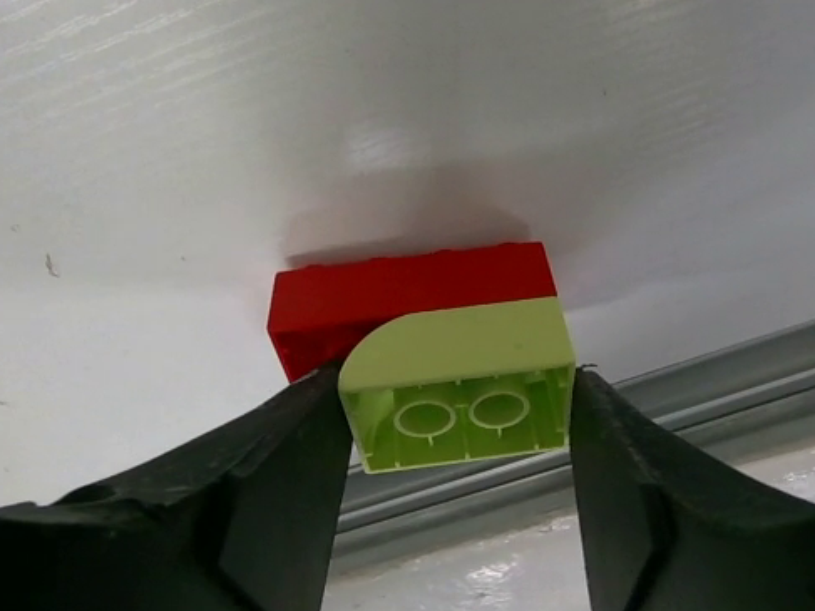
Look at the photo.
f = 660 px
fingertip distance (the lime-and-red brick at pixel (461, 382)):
13 mm.
